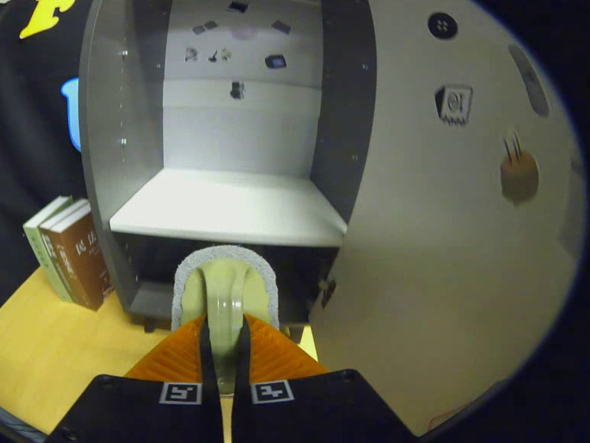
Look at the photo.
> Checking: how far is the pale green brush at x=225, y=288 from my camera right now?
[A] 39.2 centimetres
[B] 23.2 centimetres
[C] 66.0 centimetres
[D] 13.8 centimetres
[D]
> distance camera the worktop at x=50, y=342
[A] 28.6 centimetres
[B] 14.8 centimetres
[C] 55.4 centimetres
[A]
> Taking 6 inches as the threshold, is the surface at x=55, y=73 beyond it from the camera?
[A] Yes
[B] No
[A]
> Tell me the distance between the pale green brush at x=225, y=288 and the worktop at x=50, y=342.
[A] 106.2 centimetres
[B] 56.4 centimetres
[B]
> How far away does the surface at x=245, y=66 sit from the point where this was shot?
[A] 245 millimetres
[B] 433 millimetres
[B]
